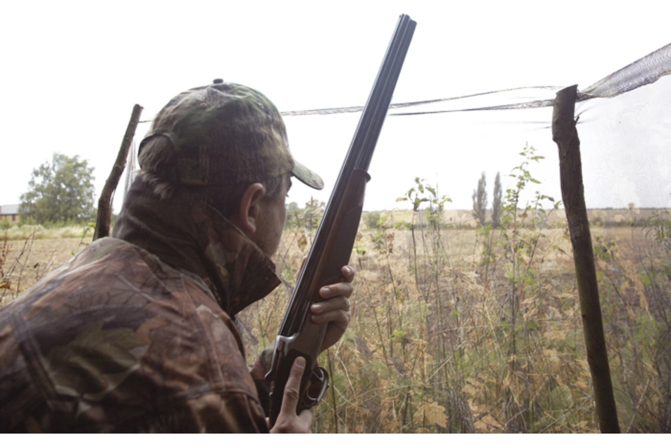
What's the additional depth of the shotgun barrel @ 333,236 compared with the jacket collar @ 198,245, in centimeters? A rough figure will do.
15
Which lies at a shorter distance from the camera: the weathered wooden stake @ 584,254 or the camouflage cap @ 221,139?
camouflage cap
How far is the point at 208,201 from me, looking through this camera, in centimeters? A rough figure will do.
74
